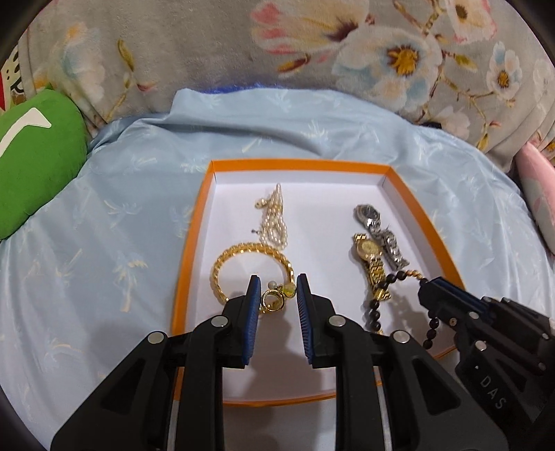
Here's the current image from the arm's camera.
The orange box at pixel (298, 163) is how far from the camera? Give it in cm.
21.5 cm
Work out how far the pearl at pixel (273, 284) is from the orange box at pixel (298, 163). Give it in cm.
12.8 cm
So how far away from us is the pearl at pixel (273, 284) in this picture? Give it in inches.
5.9 in
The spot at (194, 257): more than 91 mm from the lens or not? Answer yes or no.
Yes
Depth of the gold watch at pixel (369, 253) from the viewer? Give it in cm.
16.1 cm
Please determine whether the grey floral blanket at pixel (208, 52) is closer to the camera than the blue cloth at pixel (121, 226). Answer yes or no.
No
